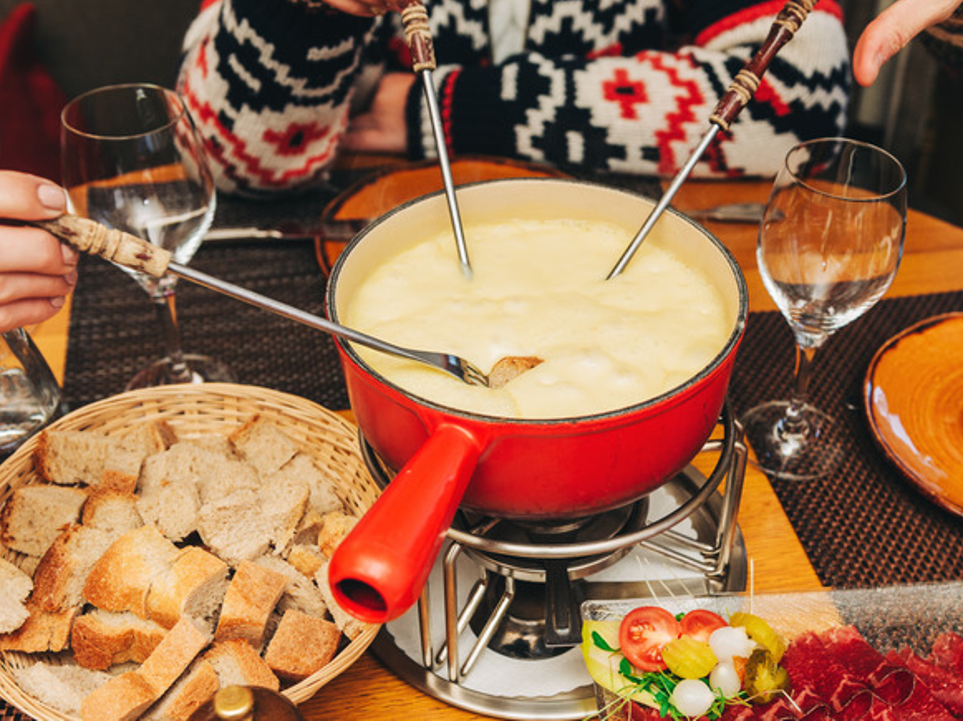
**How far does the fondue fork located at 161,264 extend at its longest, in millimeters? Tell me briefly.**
Maybe 242 millimetres.

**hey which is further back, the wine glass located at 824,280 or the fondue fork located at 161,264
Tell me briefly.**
Probably the wine glass.

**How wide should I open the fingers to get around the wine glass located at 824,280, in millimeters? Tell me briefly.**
It measures about 81 millimetres.

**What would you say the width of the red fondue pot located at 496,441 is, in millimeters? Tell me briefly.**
Best guess: 249 millimetres.

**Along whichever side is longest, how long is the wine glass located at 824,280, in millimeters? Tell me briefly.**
I'd say 215 millimetres.

